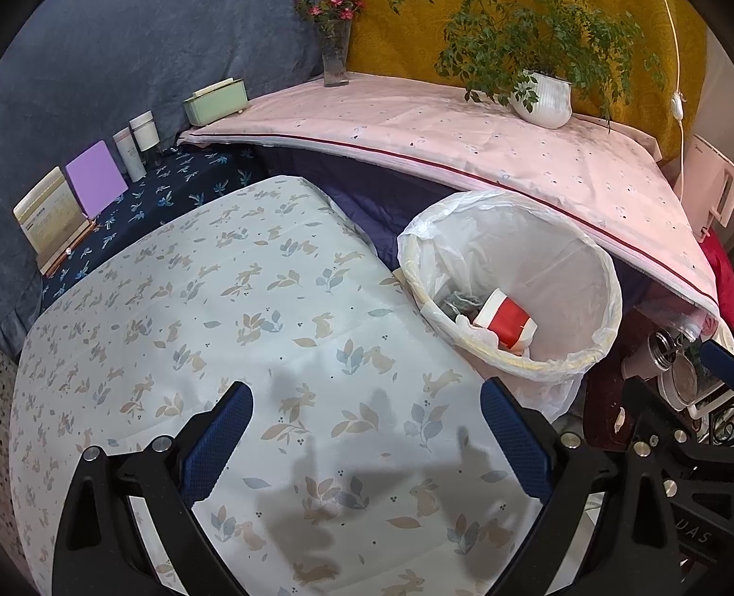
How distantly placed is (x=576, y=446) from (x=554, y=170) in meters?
0.450

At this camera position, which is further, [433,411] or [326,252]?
[326,252]

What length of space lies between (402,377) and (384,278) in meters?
0.102

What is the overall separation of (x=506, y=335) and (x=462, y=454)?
254 mm

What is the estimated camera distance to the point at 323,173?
0.703 meters

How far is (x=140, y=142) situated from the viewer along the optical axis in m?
0.625

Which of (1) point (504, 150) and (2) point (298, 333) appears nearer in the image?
(2) point (298, 333)

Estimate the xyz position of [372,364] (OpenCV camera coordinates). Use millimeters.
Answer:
(5, 50, 216)

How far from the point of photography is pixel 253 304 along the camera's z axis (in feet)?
0.862

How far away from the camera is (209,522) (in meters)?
0.139

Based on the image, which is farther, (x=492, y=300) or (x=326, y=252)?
(x=492, y=300)

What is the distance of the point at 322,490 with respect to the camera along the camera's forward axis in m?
0.160

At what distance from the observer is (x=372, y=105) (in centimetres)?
61.0

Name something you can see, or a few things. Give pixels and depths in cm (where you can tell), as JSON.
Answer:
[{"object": "clear plastic liner", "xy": [596, 274]}, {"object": "rabbit-print tablecloth", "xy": [221, 298], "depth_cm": 27.3}]

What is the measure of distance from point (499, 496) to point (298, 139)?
58.5 cm

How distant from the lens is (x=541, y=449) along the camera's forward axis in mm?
63

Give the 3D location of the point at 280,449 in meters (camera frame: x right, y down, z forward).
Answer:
(-0.060, 0.106, 0.179)

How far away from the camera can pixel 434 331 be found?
228 millimetres
